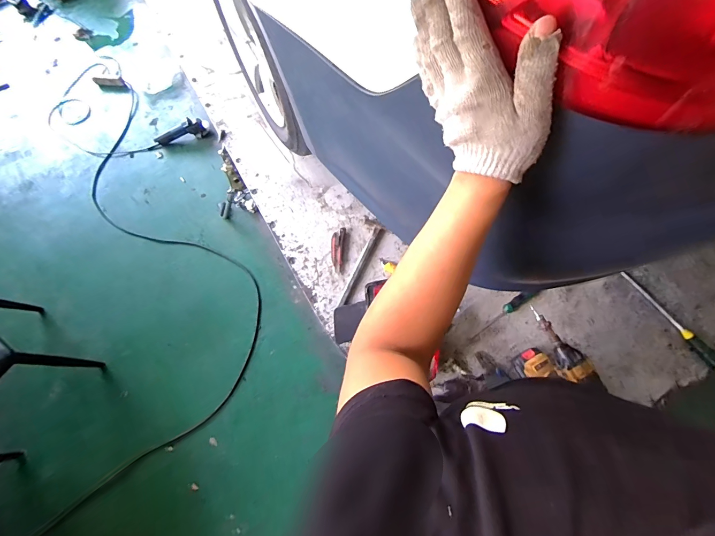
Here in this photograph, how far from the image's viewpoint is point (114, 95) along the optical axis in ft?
6.699

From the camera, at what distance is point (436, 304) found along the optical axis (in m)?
0.376

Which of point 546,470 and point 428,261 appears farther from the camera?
point 428,261

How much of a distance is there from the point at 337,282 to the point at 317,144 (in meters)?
0.455

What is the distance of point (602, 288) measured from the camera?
1.035 metres

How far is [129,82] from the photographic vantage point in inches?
81.13

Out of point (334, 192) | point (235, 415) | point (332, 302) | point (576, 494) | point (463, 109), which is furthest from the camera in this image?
point (235, 415)

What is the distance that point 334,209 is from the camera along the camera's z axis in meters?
1.162

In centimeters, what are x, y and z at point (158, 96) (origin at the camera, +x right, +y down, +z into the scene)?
(-120.1, -103.4, 204.9)

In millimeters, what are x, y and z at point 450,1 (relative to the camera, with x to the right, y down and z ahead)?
(79, -224, 286)

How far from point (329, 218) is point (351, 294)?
27.8 cm

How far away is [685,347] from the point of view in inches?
37.94

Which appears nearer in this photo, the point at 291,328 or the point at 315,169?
the point at 315,169

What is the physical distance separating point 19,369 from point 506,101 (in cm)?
162.2

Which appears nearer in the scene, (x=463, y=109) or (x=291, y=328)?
(x=463, y=109)

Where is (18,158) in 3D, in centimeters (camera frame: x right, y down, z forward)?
(-190.0, -61.7, 190.8)

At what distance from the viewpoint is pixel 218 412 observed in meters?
1.409

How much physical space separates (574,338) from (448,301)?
0.825 meters

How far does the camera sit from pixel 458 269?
36.5cm

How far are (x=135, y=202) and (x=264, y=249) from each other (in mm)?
777

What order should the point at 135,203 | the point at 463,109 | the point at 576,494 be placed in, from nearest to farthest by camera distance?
1. the point at 576,494
2. the point at 463,109
3. the point at 135,203

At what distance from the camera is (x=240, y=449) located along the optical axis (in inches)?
56.47

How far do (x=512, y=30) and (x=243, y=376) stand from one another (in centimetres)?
152.7
